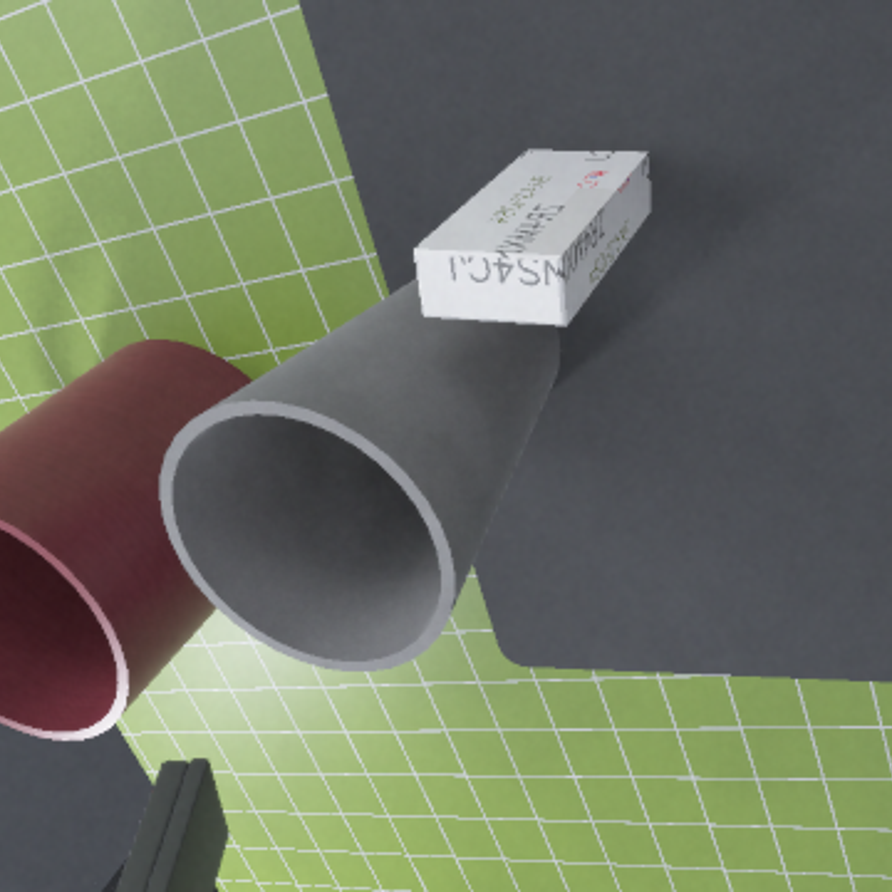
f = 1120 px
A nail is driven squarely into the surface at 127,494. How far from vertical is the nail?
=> about 90 deg
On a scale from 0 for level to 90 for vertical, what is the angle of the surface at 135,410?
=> about 90 deg
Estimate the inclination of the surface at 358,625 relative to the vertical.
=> about 6 deg
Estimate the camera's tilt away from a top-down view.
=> about 39 deg
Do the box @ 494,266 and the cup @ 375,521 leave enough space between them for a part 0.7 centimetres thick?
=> yes
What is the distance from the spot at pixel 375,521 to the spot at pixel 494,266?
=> about 9.0 centimetres
